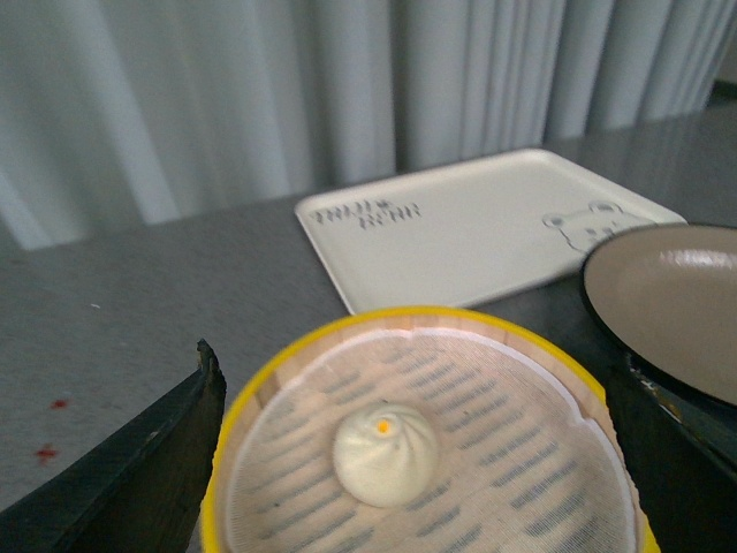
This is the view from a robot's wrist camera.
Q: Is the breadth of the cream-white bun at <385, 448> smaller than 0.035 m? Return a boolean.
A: false
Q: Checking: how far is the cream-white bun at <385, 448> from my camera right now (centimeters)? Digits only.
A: 23.7
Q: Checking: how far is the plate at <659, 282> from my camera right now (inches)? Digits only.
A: 15.3
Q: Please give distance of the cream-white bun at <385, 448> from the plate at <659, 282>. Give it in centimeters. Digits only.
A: 29.5
